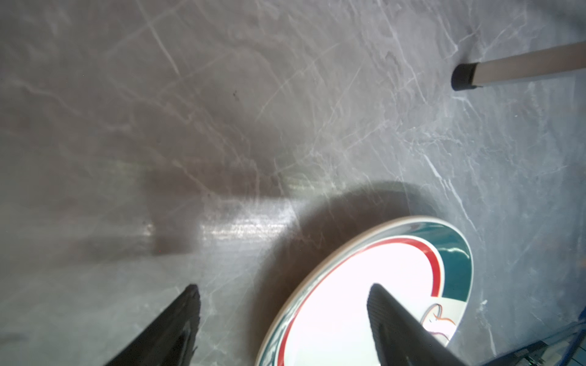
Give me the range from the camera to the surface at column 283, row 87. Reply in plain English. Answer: Estimated at 4.1 in.
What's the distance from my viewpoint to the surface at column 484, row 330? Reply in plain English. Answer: Looks like 11.5 in.
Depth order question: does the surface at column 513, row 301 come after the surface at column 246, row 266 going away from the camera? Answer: yes
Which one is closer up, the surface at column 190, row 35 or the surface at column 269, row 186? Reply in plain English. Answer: It's the surface at column 190, row 35.
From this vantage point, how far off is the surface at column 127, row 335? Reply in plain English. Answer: Estimated at 4.5 in.
